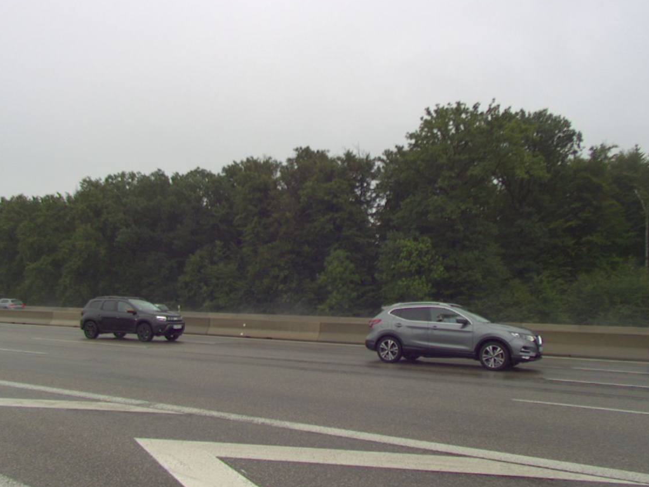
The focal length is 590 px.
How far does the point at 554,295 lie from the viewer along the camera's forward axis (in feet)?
200

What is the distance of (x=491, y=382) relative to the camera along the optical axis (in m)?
11.5

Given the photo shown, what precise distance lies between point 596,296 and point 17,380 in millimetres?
65139

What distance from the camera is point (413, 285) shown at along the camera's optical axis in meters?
66.4

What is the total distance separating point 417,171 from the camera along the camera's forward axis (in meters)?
69.1

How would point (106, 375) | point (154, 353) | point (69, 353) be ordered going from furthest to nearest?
point (154, 353), point (69, 353), point (106, 375)

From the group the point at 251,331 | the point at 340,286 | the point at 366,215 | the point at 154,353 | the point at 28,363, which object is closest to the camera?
the point at 28,363

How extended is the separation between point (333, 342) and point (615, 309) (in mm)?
48964

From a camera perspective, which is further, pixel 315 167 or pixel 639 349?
pixel 315 167

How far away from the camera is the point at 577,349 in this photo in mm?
19564

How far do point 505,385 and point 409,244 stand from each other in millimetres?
54338

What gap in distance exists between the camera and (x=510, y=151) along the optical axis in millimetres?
63040

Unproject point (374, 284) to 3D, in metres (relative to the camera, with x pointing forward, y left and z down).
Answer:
(77.50, -6.50, 5.17)

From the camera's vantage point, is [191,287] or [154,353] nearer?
[154,353]

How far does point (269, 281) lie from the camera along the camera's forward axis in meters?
71.4

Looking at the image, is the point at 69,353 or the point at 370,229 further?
the point at 370,229

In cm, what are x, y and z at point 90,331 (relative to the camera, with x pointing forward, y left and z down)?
(2213, 917, 332)

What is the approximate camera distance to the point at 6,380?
9712 mm

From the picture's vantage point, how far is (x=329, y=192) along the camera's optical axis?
72.6m

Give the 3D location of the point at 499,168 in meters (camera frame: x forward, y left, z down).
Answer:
(68.83, -19.74, -8.21)

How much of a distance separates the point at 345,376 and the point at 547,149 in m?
77.0

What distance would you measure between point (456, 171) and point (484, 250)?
43.0ft

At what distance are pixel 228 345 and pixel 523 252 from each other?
67.1 meters
